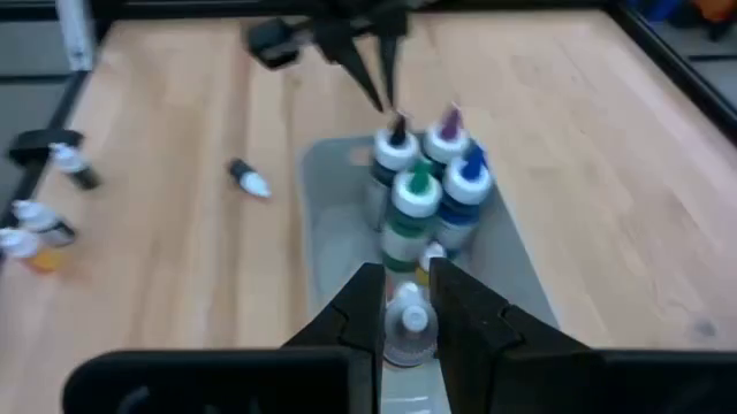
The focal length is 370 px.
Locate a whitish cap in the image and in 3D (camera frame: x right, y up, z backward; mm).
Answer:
(410, 326), at (10, -29, -90)

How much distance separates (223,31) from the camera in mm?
492

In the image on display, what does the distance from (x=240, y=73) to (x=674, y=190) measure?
491mm

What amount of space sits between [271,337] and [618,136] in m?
0.421

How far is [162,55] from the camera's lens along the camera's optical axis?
0.453m

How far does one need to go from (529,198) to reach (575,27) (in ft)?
1.156

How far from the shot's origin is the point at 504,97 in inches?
17.69

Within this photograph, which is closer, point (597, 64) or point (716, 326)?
point (716, 326)

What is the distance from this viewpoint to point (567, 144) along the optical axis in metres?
0.410

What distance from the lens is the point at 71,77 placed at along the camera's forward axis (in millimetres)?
425

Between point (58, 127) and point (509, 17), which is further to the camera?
point (509, 17)

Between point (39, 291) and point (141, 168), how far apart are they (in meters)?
0.128

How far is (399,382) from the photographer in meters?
0.258

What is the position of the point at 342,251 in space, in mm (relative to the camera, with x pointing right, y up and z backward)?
(-23, -37, -316)

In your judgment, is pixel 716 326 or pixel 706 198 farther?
pixel 706 198

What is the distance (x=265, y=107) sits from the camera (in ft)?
1.355

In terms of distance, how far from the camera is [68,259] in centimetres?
29.8

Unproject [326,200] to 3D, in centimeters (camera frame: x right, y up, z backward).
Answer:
(-3.8, 0.5, -32.8)
